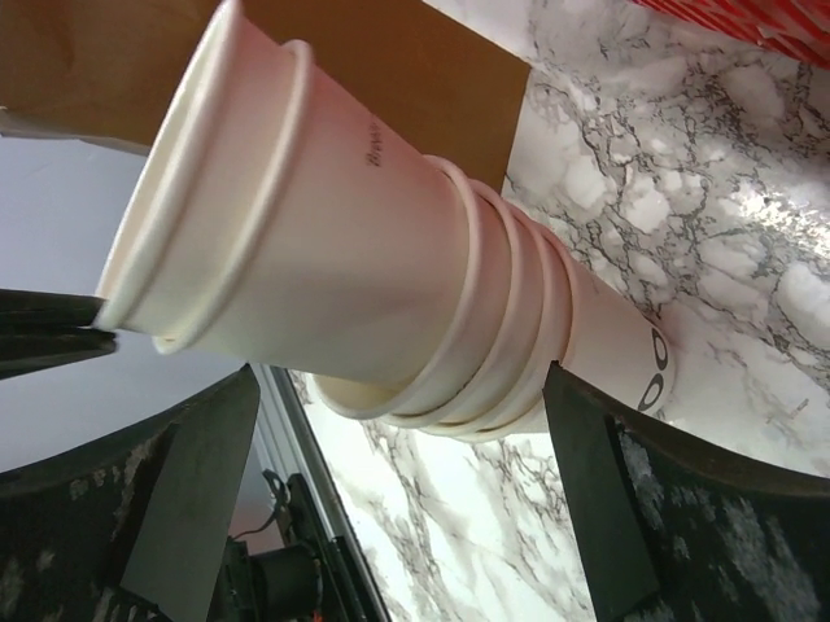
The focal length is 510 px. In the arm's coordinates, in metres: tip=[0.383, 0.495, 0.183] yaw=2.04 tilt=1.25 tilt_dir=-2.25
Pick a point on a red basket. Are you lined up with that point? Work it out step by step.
Red basket: at (794, 29)
Going straight down, the gripper lands at: (397, 380)
Error right in the image ≈ 0.086 m
Error up in the image ≈ 0.111 m
Image right, in the arm's axes = (cos(yaw), sin(yaw)) = (cos(2.04), sin(2.04)) = (-0.452, 0.892)
Image up, in the arm's axes = (-sin(yaw), cos(yaw)) = (-0.892, -0.452)
Move = error right · image right + error up · image up = 0.086 · (-0.452, 0.892) + 0.111 · (-0.892, -0.452) = (-0.138, 0.027) m
New position = tip + move = (0.383, 0.495) + (-0.138, 0.027) = (0.245, 0.522) m
Distance to move = √((-0.138)² + 0.027²) = 0.141 m
Lined up (within 0.02 m)? 0.141 ≥ 0.02, so no
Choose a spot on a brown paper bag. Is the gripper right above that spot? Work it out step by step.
Brown paper bag: at (91, 68)
Going straight down, the gripper lands at: (397, 380)
Error right in the image ≈ -0.097 m
Error up in the image ≈ 0.123 m
Image right, in the arm's axes = (cos(yaw), sin(yaw)) = (cos(2.04), sin(2.04)) = (-0.452, 0.892)
Image up, in the arm's axes = (-sin(yaw), cos(yaw)) = (-0.892, -0.452)
Move = error right · image right + error up · image up = -0.097 · (-0.452, 0.892) + 0.123 · (-0.892, -0.452) = (-0.066, -0.142) m
New position = tip + move = (0.383, 0.495) + (-0.066, -0.142) = (0.317, 0.353) m
Distance to move = √((-0.066)² + (-0.142)²) = 0.157 m
Lined up (within 0.02 m)? 0.157 ≥ 0.02, so no
